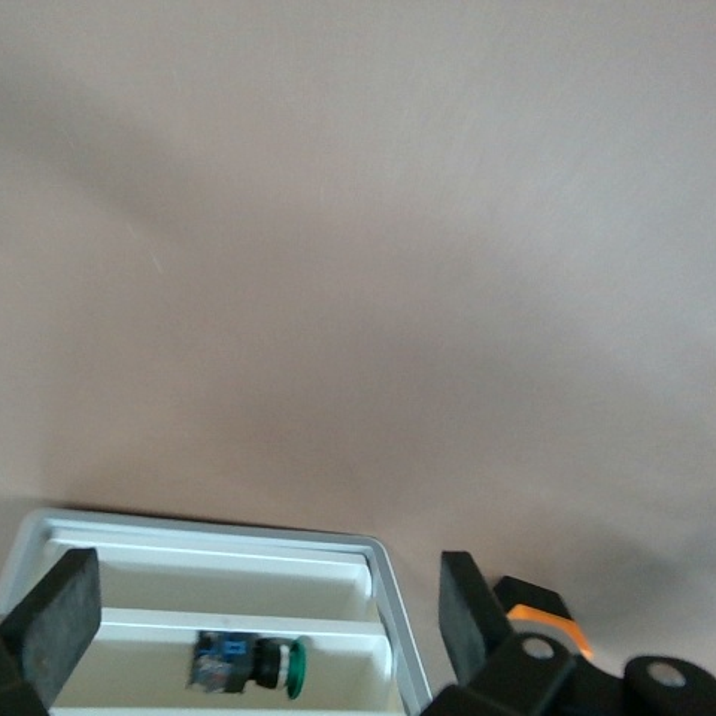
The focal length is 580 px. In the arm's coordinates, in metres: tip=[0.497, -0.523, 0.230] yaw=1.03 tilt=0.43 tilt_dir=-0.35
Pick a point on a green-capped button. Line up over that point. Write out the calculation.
Green-capped button: pixel (257, 664)
Where the gripper would land: (254, 285)
Gap right in the picture ≈ -0.016 m
Gap up in the picture ≈ -0.234 m
Picture right, in the arm's axes = (cos(yaw), sin(yaw)) = (cos(1.03), sin(1.03)) = (0.515, 0.857)
Picture up, in the arm's axes = (-sin(yaw), cos(yaw)) = (-0.857, 0.515)
Move = gap right × picture right + gap up × picture up = -0.016 × (0.515, 0.857) + (-0.234) × (-0.857, 0.515) = (0.192, -0.134) m
Target = tip + move = (0.497, -0.523) + (0.192, -0.134) = (0.689, -0.657) m
Length of the move = √(0.192² + (-0.134)²) = 0.234 m
Lined up to begin with (within 0.02 m)? 0.234 ≥ 0.02, so no
